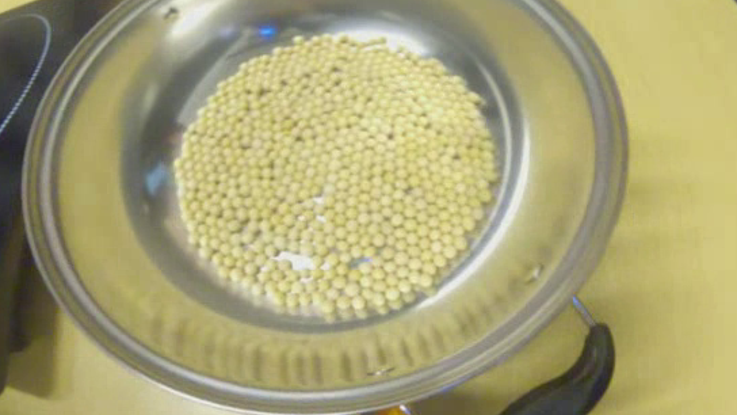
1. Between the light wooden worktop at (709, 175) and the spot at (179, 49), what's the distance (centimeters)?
Around 32.6 centimeters.
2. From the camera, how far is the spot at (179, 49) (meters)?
Around 0.206 meters.
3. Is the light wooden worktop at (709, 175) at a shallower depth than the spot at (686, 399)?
No.
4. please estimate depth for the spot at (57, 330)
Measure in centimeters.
Around 18.7 centimeters.
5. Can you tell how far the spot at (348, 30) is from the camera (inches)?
Around 8.8 inches.
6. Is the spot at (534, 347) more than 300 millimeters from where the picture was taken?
No.
